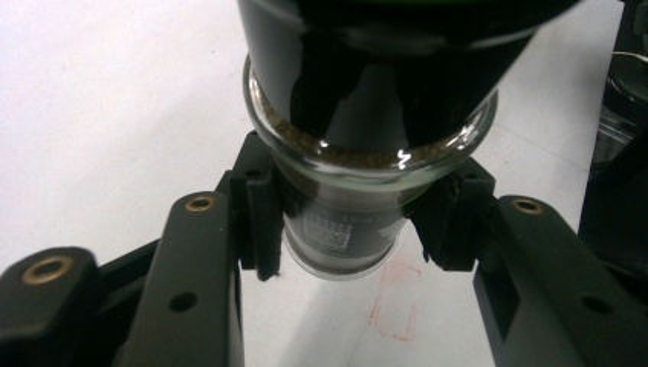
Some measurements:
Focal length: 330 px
**Question:** In this photo, does the jar at (358, 153) lie less than 10cm from the point the shot was taken from?
**Answer:** Yep.

**Question:** Please estimate how far the point at (81, 302) lies from the point at (92, 328). (Unit: centimeters) Tell me briefly.
**Answer:** Approximately 0.7cm.

